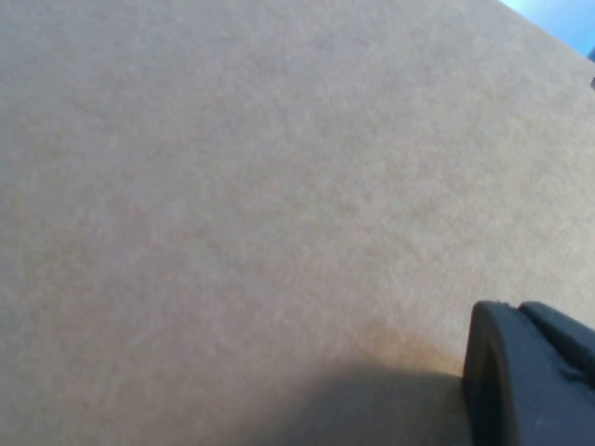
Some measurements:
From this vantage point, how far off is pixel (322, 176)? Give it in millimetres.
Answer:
~139 millimetres
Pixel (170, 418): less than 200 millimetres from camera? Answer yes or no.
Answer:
yes
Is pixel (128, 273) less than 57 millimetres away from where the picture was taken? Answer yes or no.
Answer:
no
